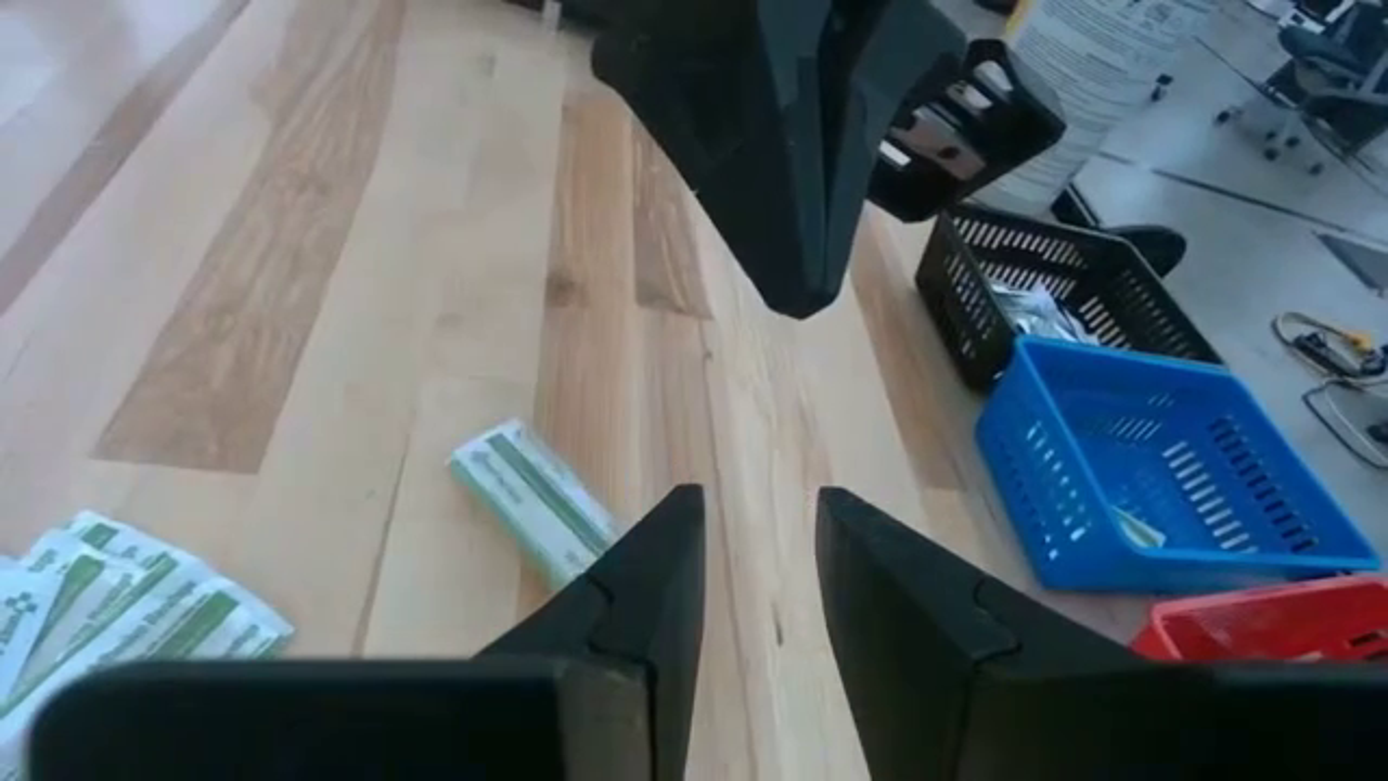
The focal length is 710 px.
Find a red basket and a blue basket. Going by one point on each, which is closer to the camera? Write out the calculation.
Red basket: pixel (1317, 619), depth ≈ 30.4 cm
Blue basket: pixel (1131, 432), depth ≈ 39.9 cm
Compare the depths: 30.4 < 39.9
Answer: red basket
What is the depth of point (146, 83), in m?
0.33
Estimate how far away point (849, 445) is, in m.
0.33
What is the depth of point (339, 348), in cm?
27.0
